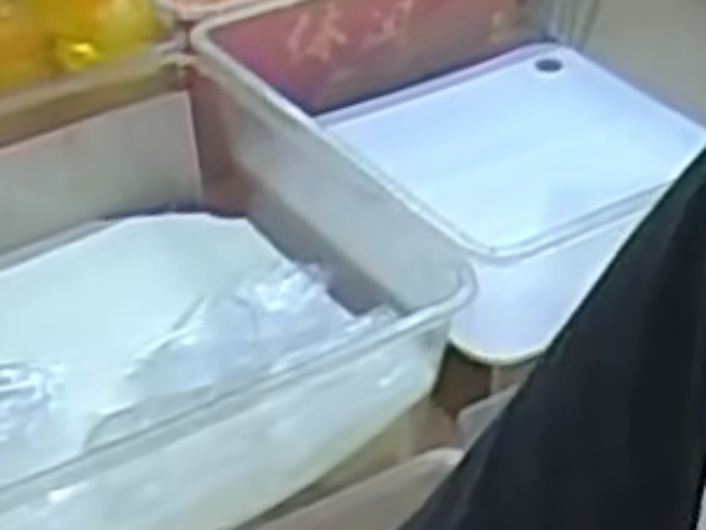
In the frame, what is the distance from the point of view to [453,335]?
765 millimetres

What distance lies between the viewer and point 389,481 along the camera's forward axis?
768 millimetres

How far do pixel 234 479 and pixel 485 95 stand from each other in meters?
0.44

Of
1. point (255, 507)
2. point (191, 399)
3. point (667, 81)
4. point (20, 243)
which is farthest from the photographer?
point (667, 81)

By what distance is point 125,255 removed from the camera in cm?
89.6

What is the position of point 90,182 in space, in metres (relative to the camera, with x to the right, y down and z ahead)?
(-0.159, -0.050, 0.931)

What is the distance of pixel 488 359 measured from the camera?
797mm

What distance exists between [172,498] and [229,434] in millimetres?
38

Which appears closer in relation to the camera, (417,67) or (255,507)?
(255,507)

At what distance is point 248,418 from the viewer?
2.213 feet

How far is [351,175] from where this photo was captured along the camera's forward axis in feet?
2.59

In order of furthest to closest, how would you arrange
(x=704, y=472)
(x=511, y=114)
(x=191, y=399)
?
(x=511, y=114), (x=191, y=399), (x=704, y=472)

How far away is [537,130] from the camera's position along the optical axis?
1.00 meters

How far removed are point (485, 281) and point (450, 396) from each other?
91 mm

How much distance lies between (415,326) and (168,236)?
231mm

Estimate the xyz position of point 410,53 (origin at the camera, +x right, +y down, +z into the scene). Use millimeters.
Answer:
(42, -154, 1117)

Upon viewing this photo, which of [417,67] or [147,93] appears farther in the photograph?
[417,67]

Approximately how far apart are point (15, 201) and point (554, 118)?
356 millimetres

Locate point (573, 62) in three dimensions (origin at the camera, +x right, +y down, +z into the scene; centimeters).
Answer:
(15.8, -14.5, 110.0)

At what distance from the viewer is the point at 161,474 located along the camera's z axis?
66.2cm

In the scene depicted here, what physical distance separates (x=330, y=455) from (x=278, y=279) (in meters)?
0.12

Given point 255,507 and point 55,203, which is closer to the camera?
point 255,507

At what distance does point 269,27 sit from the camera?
39.05 inches
